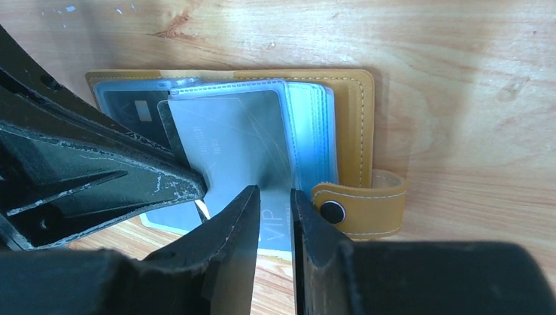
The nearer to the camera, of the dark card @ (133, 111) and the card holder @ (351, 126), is the card holder.
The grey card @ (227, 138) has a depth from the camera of 14.5 cm.
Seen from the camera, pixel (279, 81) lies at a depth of 12.6 cm.
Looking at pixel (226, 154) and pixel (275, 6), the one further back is pixel (226, 154).
